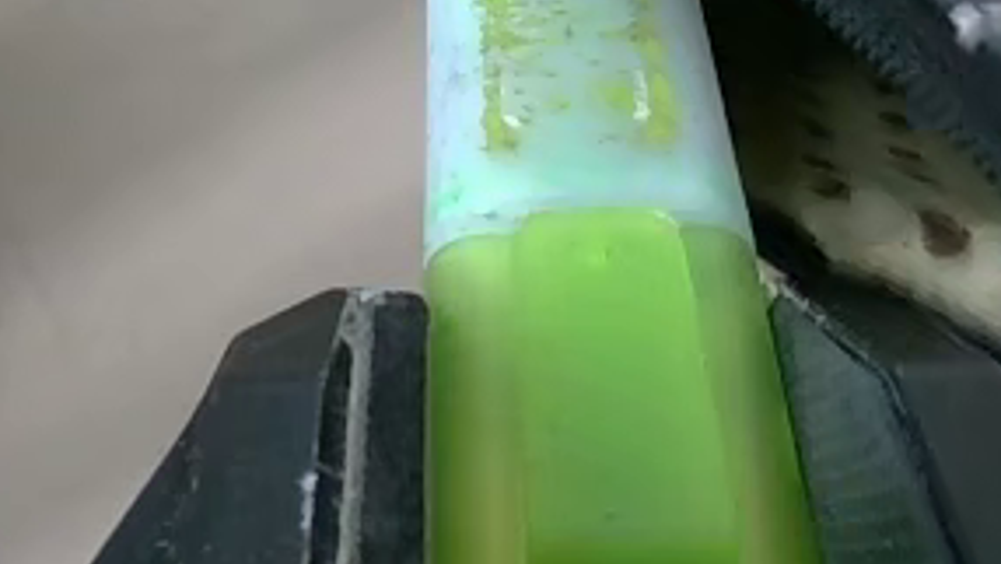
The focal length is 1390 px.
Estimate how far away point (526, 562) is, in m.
0.077
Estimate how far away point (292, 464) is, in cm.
7.2
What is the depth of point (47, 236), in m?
0.291
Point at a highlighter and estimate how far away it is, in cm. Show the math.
Pixel: (586, 222)
Endpoints: (428, 264), (757, 258)
Size in pixels = sqrt((757 - 428)^2 + (264 - 258)^2) = 329 px
True size ≈ 2.2 cm
Depth = focal length * true size / size in pixels = 1390 * 2.2 / 329 = 9.3 cm
